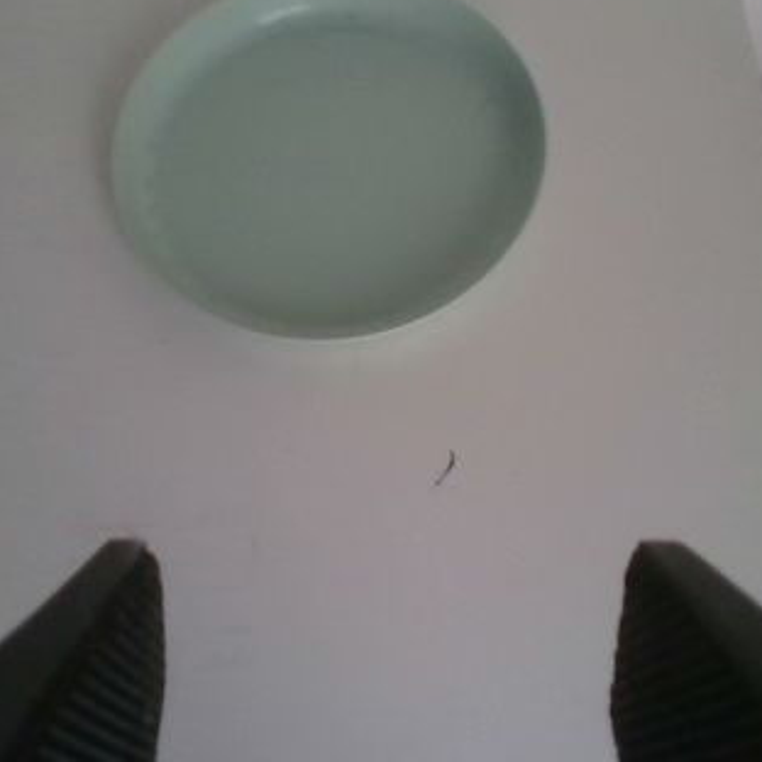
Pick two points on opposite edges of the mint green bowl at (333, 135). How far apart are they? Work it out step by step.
Actual size ≈ 18.4 cm
Edge pixels: (113, 155), (543, 155)
Apparent size = 543 - 113 = 430 px
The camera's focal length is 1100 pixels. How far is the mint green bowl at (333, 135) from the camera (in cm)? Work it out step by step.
Depth = focal length * actual size / apparent size = 1100 * 18.4 / 430 = 47.1 cm
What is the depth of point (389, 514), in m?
0.421
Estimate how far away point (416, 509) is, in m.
0.421
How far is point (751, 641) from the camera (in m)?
0.093
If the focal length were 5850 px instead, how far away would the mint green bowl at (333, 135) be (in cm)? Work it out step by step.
Depth = focal length * actual size / apparent size = 5850 * 18.4 / 430 = 250.3 cm
